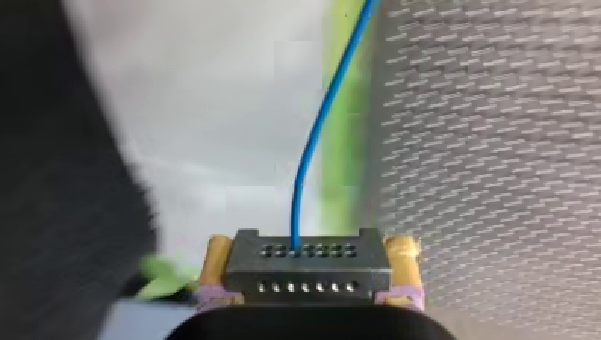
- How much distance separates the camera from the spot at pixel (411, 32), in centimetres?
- 38.2 centimetres.
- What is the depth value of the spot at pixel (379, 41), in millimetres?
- 395 millimetres.
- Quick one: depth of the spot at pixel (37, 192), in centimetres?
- 52.2 centimetres.
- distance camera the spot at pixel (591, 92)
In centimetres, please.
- 36.0 centimetres.
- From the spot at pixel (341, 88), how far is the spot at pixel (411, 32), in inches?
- 3.2 inches.
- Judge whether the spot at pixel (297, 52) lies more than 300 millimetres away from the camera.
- Yes.
